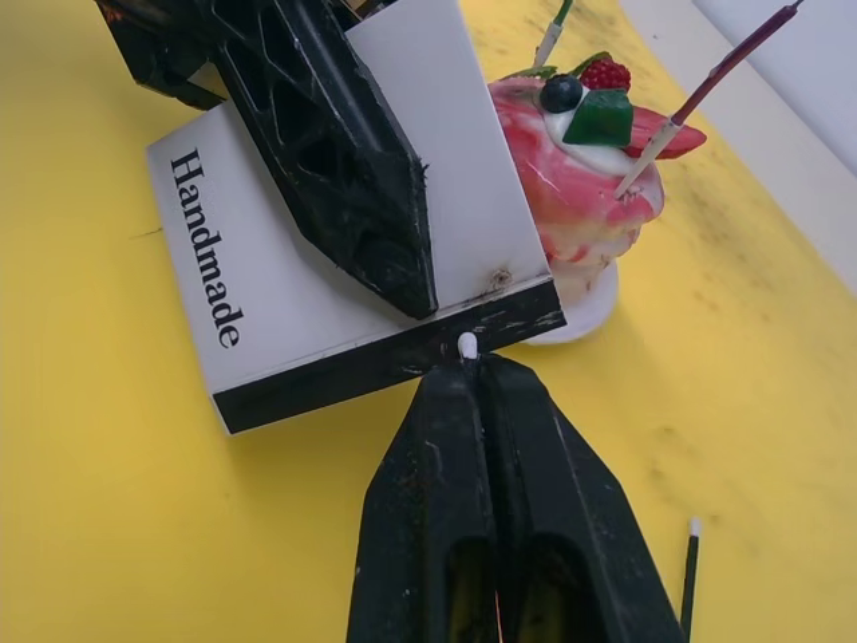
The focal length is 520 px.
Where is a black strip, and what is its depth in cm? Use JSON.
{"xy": [528, 314], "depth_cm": 11.1}
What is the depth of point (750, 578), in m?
0.21
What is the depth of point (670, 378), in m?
0.26
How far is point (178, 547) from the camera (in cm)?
13.9
